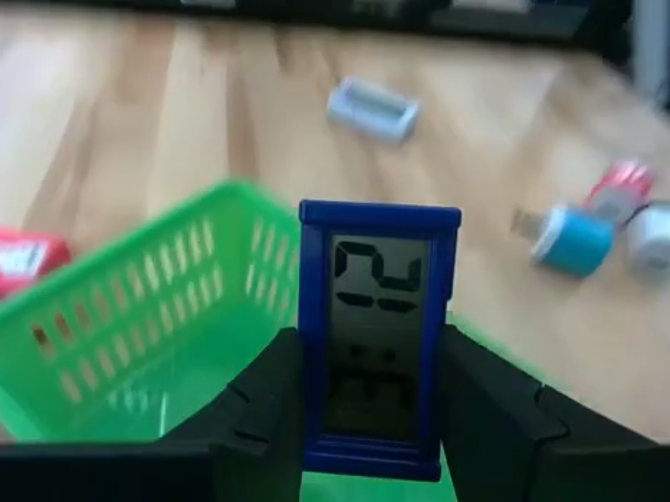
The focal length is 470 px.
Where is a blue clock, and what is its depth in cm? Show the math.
Pixel: (378, 353)
Edges: (360, 474), (381, 205)
Apparent size = √((381 - 360)² + (474 - 205)²) = 270 px
Actual size ≈ 5.4 cm
Distance = focal length × actual size / apparent size = 470 × 5.4 / 270 = 9.4 cm
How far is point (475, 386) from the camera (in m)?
0.079
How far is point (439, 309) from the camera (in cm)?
9.2
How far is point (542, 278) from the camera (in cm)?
26.0
